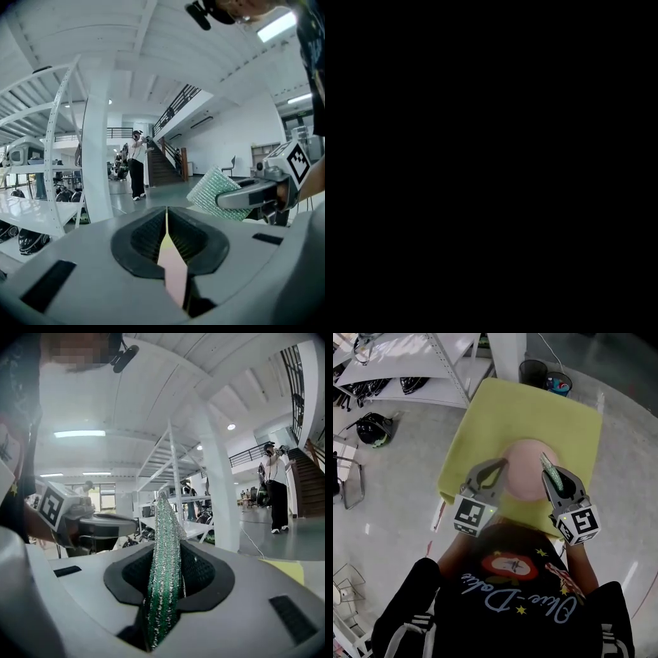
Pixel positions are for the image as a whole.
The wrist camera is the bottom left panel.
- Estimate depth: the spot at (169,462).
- ~102.7 centimeters.
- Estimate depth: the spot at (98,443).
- ~244.7 centimeters.
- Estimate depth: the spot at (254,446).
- ~383.0 centimeters.
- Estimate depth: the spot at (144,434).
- ~232.4 centimeters.
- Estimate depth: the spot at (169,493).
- ~123.9 centimeters.
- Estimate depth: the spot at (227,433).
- ~455.6 centimeters.
